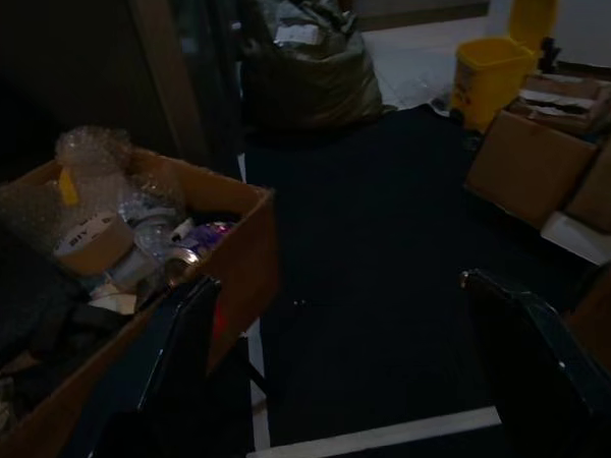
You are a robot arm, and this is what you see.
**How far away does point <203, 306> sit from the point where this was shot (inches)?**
around 3.8in

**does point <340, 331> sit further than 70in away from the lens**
no

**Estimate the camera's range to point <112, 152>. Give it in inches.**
around 21.7in

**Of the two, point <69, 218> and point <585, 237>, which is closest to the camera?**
point <69, 218>

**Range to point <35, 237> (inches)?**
around 18.3in

